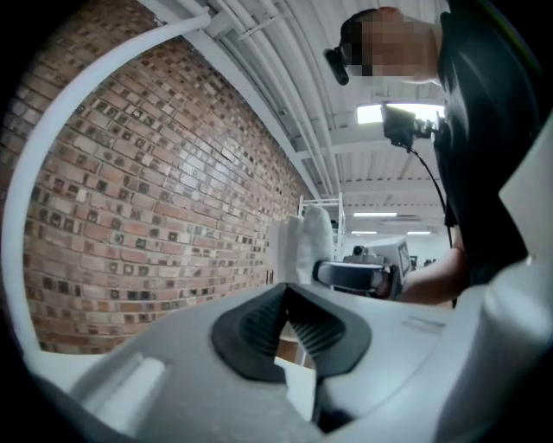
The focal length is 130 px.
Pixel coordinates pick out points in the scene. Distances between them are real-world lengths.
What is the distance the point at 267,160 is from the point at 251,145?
0.834ft

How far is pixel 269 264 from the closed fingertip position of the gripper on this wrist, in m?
1.269

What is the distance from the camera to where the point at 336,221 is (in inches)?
65.55

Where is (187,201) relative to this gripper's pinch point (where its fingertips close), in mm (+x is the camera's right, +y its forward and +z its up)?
(-510, 528, 157)

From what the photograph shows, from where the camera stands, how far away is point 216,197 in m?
0.803

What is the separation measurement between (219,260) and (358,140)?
2.043 m

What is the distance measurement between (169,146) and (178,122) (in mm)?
167

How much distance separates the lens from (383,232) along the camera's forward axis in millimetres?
3399

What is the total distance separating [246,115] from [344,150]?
1.360m

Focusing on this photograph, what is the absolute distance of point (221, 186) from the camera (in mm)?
837

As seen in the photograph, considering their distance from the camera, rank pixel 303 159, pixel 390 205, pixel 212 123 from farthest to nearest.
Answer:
pixel 390 205, pixel 303 159, pixel 212 123

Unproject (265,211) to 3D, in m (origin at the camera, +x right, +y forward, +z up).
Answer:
(-0.123, 1.279, 0.082)

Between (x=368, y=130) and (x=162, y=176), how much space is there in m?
2.174

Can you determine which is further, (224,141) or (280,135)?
(280,135)

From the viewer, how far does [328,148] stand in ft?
5.436

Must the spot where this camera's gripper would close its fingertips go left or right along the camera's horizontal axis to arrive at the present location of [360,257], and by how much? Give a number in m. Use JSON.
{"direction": "right", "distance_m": 0.135}

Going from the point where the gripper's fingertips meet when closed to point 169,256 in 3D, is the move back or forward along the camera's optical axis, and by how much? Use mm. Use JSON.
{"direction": "forward", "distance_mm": 431}

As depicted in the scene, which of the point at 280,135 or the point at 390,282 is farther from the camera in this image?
the point at 280,135

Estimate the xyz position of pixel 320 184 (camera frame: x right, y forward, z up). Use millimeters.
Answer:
(1045, 3040, 857)

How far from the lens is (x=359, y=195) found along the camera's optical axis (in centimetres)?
296.4

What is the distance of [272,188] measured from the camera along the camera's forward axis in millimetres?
1390

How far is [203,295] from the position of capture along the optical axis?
67.7 cm

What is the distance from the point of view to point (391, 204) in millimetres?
2985

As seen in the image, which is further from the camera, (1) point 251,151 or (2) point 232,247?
(1) point 251,151

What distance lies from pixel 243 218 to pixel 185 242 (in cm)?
47.6

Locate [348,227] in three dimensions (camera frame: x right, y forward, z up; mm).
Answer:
(2412, 4142, -281)

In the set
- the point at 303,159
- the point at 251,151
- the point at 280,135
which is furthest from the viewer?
the point at 303,159
